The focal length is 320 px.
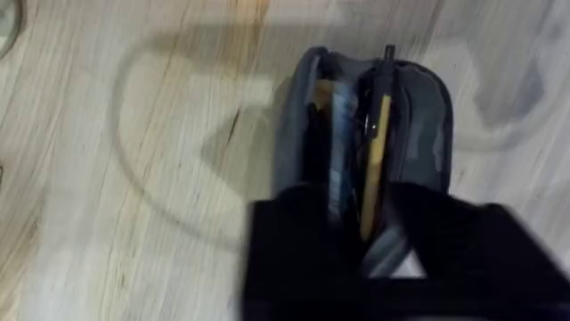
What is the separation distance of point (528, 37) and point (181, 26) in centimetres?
29.4

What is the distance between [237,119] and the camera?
0.277 m

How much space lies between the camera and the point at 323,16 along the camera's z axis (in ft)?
0.872

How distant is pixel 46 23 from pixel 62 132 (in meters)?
0.086

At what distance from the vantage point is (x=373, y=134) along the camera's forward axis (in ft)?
0.777

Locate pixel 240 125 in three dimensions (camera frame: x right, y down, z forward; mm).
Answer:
(-36, -33, 278)

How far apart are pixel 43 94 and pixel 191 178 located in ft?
0.448

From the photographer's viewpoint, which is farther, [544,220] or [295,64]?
[544,220]

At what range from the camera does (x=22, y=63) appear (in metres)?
0.260

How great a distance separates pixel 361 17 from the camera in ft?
0.879

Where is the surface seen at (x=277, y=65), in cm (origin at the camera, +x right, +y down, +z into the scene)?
(-0.4, -8.2, 27.1)

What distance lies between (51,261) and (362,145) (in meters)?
0.290

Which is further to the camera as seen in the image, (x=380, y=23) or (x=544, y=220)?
(x=544, y=220)

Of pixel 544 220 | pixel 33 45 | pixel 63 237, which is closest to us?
pixel 33 45

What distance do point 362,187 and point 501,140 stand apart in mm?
148

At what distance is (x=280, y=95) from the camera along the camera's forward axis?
275mm

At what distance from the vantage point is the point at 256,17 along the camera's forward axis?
263mm

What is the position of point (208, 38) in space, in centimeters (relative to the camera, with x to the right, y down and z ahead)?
(-6.0, -10.2, 26.4)

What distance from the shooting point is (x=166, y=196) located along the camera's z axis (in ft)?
0.938

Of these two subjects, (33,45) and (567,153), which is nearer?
(33,45)

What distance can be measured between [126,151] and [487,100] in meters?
0.317

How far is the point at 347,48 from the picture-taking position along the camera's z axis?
0.892 feet

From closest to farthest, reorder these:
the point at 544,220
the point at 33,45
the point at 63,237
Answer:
the point at 33,45 < the point at 63,237 < the point at 544,220
